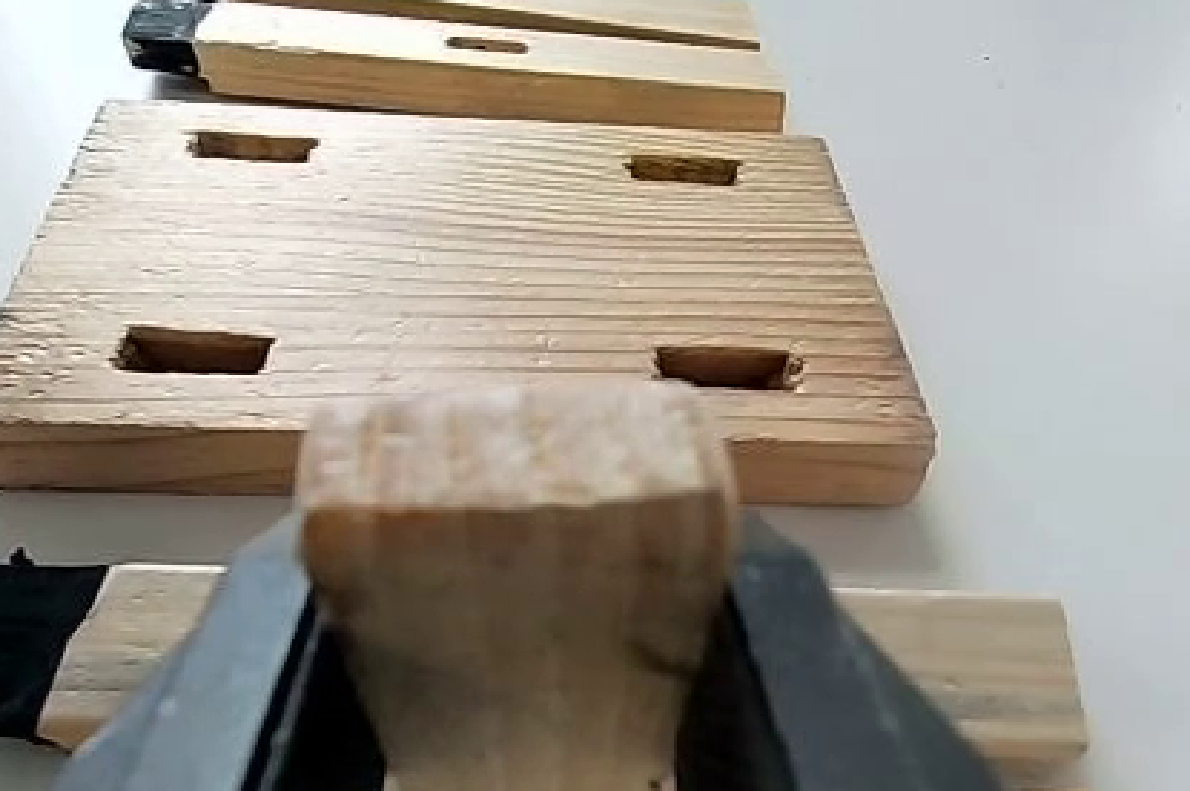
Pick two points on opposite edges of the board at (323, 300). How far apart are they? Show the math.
True span: about 23.4 cm
Opposite edges: (13, 291), (890, 318)
Apparent span = sqrt((890 - 13)^2 + (318 - 291)^2) = 877 px
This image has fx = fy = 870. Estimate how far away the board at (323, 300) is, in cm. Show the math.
Distance from the camera = focal length * true span / apparent span = 870 * 23.4 / 877 = 23.2 cm
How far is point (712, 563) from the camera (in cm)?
6.9
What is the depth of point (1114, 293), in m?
0.295
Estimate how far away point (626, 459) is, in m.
0.067
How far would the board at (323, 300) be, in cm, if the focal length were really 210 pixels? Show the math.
Distance from the camera = focal length * true span / apparent span = 210 * 23.4 / 877 = 5.6 cm
